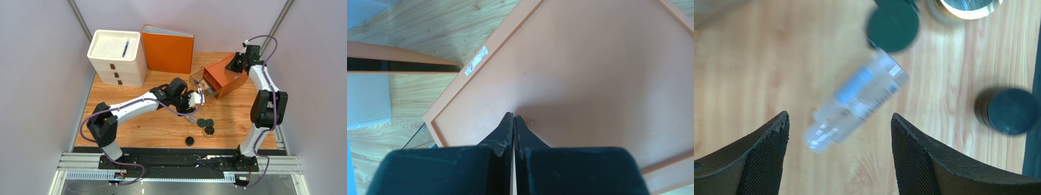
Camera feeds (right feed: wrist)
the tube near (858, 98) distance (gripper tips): 9 centimeters.
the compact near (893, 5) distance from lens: 26 centimeters.
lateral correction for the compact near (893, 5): Right by 5 centimeters.
